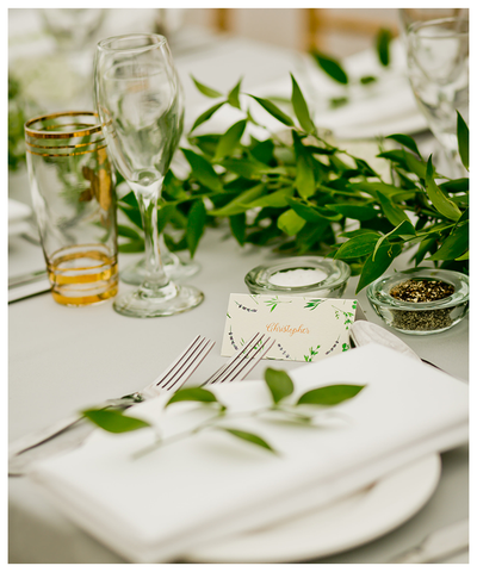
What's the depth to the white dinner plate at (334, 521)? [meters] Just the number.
0.539
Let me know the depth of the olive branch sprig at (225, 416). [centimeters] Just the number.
58.1
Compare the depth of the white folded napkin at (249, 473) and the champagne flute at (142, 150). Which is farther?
champagne flute
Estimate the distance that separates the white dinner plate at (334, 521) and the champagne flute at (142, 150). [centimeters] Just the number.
35.2
